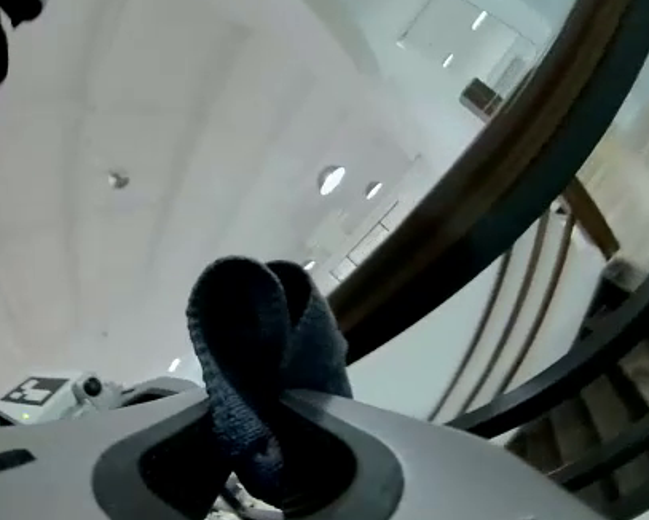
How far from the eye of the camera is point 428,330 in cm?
170.2

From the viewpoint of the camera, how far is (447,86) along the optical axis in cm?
216.3

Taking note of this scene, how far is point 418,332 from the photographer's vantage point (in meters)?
1.737

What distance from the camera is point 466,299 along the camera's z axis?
154.8 centimetres

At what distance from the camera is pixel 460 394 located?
164.7 cm

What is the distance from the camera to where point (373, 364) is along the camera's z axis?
6.411 feet
